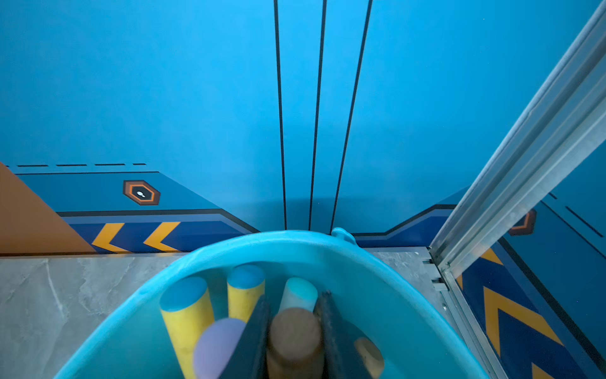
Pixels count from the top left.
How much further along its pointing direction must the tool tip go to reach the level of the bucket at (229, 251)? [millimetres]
49 mm
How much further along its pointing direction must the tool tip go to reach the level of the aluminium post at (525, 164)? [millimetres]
154 mm
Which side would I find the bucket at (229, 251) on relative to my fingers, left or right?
Left
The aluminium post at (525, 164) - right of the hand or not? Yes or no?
Yes
